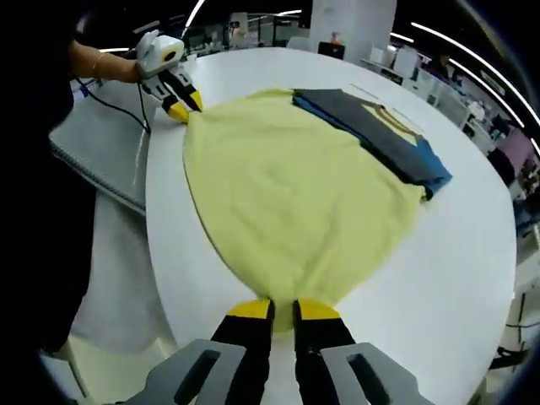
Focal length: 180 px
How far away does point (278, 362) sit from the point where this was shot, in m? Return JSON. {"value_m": 0.095}
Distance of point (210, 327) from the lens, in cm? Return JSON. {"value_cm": 10.6}
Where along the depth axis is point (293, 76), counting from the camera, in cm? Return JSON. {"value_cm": 42.1}
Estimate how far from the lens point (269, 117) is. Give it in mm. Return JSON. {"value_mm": 247}
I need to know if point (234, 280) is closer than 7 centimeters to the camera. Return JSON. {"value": false}
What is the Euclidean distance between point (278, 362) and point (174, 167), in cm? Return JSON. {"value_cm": 23.2}
